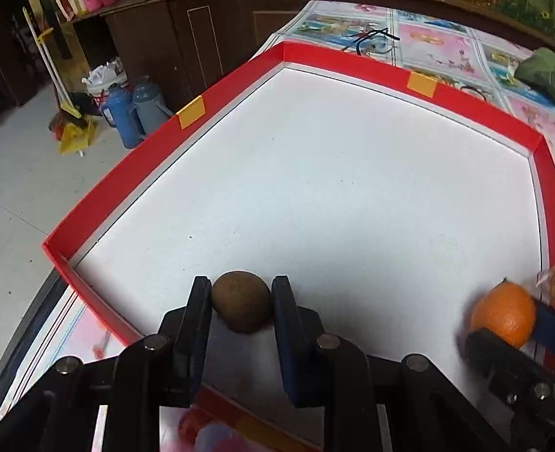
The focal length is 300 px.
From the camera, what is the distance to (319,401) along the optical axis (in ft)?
0.23

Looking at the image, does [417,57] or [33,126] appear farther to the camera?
[33,126]

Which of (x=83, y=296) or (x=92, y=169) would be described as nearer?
(x=83, y=296)

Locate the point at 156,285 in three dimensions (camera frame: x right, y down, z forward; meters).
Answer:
(-0.058, 0.030, 0.134)

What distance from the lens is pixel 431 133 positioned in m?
0.20

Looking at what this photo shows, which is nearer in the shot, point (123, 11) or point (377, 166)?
point (377, 166)

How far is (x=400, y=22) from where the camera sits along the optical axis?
353mm

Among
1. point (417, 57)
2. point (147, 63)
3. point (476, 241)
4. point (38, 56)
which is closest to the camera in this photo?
point (476, 241)

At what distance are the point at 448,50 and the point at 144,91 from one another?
4.123 ft

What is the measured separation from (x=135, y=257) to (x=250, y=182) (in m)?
0.08

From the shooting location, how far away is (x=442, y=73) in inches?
10.80

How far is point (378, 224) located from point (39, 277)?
1365mm

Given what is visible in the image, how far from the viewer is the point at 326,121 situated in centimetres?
20.5

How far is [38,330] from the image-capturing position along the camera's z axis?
116 mm

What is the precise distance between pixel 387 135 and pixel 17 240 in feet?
5.44

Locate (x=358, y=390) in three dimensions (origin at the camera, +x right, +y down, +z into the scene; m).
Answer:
(0.020, 0.039, 0.061)

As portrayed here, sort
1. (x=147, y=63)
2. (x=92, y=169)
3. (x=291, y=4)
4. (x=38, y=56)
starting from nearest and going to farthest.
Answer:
(x=291, y=4)
(x=147, y=63)
(x=92, y=169)
(x=38, y=56)

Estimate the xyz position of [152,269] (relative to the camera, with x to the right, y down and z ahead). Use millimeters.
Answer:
(-62, 22, 139)

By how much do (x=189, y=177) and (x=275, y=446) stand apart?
15.1 cm

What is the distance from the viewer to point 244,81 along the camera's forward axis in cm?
21.9

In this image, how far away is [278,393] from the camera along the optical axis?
10.6 cm

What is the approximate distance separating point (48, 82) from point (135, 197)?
375.9 centimetres

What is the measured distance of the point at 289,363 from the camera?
7.8 cm
